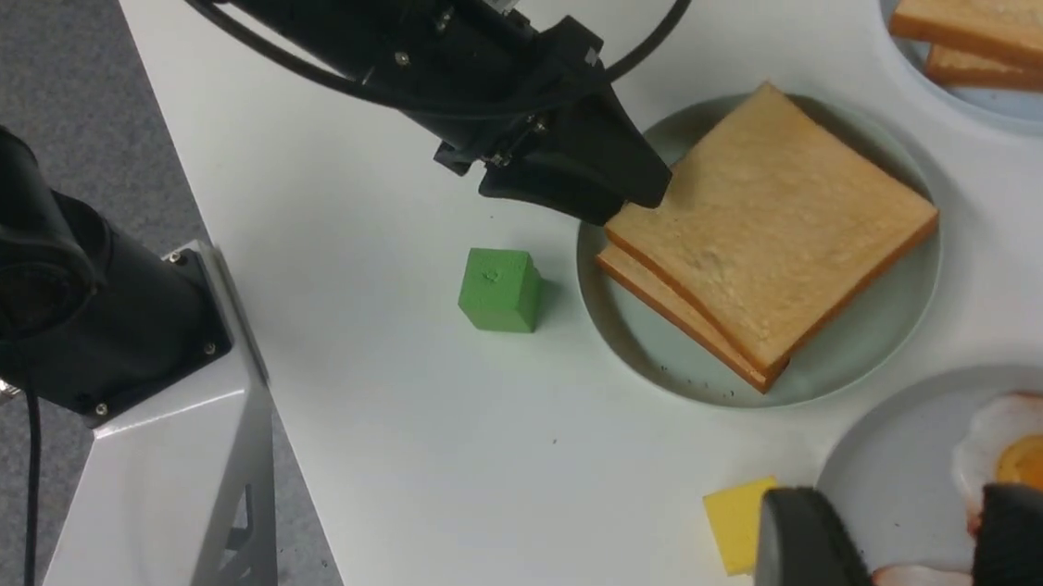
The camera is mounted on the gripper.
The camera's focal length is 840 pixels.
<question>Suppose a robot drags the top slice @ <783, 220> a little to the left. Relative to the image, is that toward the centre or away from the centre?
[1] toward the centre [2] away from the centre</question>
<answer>1</answer>
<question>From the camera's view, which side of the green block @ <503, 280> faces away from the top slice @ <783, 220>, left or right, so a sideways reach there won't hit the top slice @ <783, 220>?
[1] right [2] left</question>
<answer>2</answer>
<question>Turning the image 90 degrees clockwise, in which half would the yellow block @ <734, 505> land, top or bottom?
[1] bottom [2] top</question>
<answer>1</answer>
